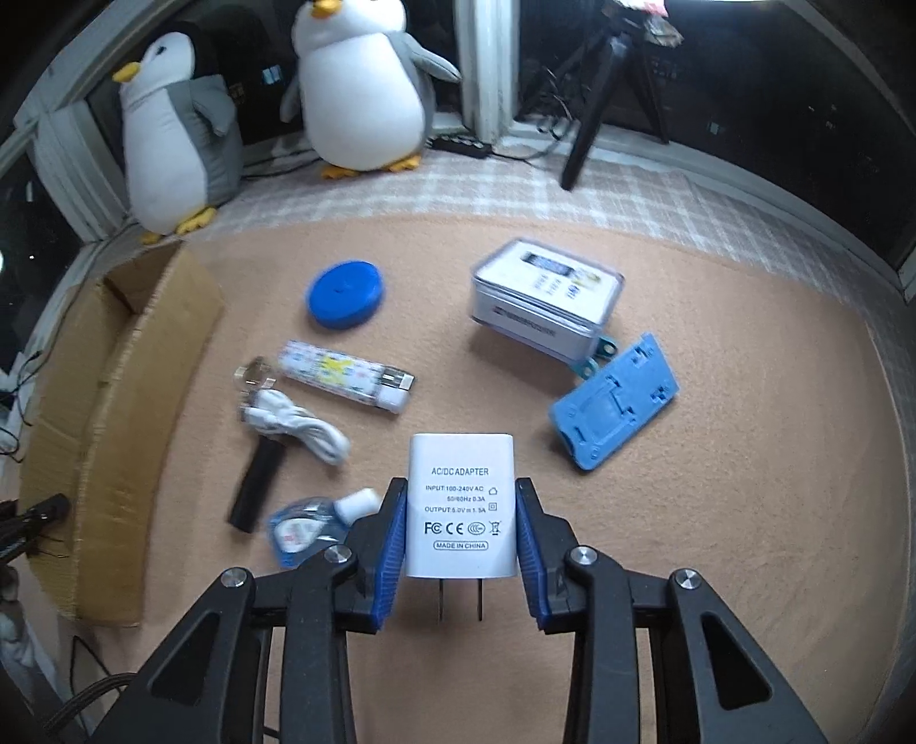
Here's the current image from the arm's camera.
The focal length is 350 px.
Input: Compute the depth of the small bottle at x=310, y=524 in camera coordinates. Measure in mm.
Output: Somewhere near 140 mm.
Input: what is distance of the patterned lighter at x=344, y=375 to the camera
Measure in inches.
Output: I'd estimate 7.0 in.
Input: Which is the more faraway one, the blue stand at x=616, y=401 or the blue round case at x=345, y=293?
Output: It's the blue round case.
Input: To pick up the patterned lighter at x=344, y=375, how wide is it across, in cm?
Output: Looks like 2.2 cm.
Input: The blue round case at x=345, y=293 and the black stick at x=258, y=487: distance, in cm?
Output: About 12.2 cm apart.
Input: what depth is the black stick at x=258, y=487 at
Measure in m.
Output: 0.153 m or so.
